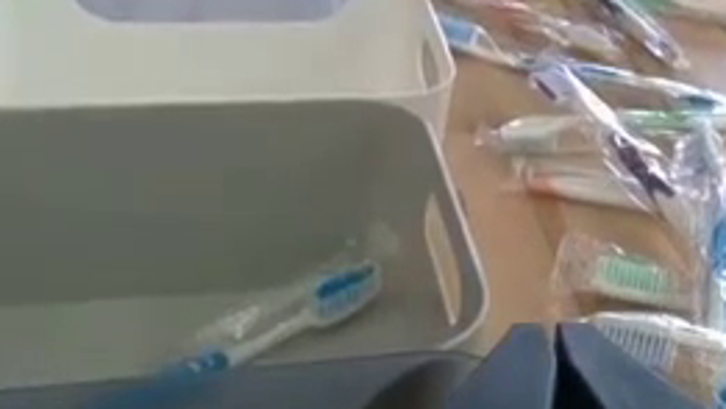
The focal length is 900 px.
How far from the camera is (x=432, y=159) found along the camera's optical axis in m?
0.308

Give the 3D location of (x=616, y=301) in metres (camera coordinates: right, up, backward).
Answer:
(0.102, -0.039, -0.357)

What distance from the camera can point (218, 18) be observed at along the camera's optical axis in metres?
0.453

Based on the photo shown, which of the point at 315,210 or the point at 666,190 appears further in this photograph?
the point at 666,190

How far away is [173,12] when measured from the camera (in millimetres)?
452

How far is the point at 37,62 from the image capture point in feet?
1.481

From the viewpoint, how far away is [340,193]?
348mm

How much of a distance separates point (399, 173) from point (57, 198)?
0.400ft

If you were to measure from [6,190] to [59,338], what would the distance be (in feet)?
0.182

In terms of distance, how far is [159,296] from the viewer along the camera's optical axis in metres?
0.362

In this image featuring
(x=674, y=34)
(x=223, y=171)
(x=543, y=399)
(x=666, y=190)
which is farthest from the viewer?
(x=674, y=34)

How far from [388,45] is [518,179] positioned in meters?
0.091

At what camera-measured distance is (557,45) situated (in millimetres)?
569

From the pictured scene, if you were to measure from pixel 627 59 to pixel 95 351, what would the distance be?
373 mm

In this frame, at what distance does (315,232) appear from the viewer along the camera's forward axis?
35.6cm

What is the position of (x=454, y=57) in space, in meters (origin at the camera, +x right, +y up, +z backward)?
(0.058, 0.091, -0.559)

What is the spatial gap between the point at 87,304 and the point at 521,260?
0.566 feet

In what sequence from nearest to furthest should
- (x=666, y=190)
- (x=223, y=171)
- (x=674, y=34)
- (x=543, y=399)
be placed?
1. (x=543, y=399)
2. (x=223, y=171)
3. (x=666, y=190)
4. (x=674, y=34)

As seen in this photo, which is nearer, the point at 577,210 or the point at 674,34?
the point at 577,210

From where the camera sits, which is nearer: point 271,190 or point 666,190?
point 271,190

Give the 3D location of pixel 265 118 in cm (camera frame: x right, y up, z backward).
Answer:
(-3.3, 3.1, -33.2)

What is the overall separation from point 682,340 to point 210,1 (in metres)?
0.275

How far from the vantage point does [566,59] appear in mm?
545
